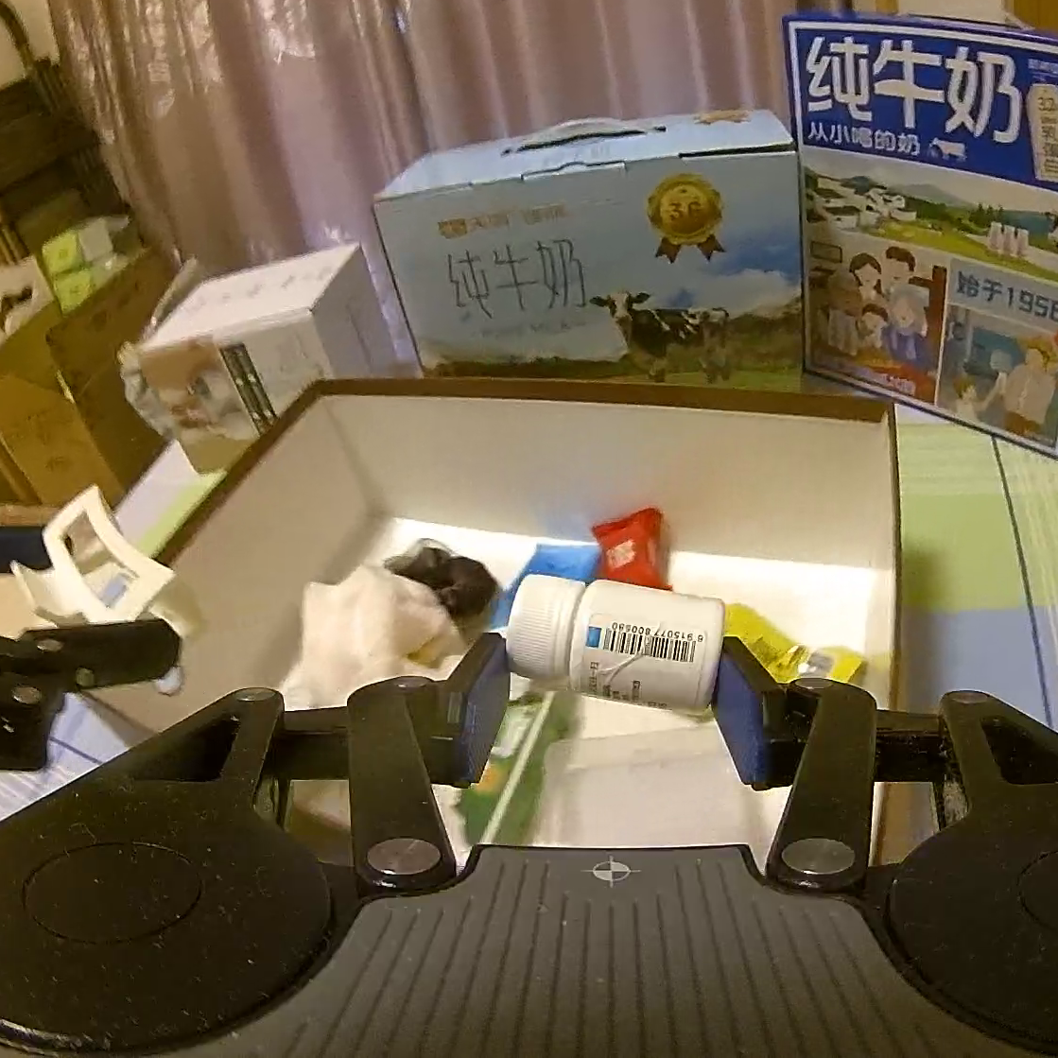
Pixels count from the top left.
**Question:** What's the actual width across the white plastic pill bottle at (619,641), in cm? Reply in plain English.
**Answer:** A gripper closing on the white plastic pill bottle at (619,641) needs an opening of about 2.2 cm.

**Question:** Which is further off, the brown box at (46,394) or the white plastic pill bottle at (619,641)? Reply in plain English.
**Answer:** Comparing the brown box at (46,394) with the white plastic pill bottle at (619,641), the object at greater depth is the brown box.

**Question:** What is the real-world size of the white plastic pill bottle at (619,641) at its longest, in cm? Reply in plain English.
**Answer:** The estimate for the length of the white plastic pill bottle at (619,641) is 3.9 cm.

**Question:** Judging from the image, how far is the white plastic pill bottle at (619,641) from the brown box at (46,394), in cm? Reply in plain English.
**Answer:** The direct distance between the white plastic pill bottle at (619,641) and the brown box at (46,394) works out to 122.6 cm.

